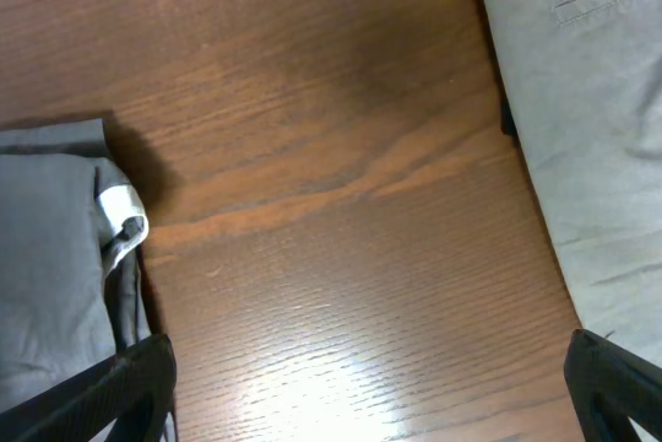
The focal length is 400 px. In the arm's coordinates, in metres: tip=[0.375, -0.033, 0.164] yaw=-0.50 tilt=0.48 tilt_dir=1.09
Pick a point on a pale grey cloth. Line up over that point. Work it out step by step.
Pale grey cloth: pixel (633, 73)
Going straight down, the gripper lands at: (370, 284)
Error right in the picture ≈ 0.151 m
Error up in the picture ≈ 0.127 m
Picture right, in the arm's axes = (cos(yaw), sin(yaw)) = (cos(-0.50), sin(-0.50)) = (0.878, -0.479)
Picture up, in the arm's axes = (-sin(yaw), cos(yaw)) = (0.479, 0.878)
Move = error right · picture right + error up · picture up = 0.151 · (0.878, -0.479) + 0.127 · (0.479, 0.878) = (0.193, 0.039) m
New position = tip + move = (0.375, -0.033) + (0.193, 0.039) = (0.568, 0.006) m
Distance to move = √(0.193² + 0.039²) = 0.197 m
Already lined up (within 0.02 m)? 0.197 ≥ 0.02, so no
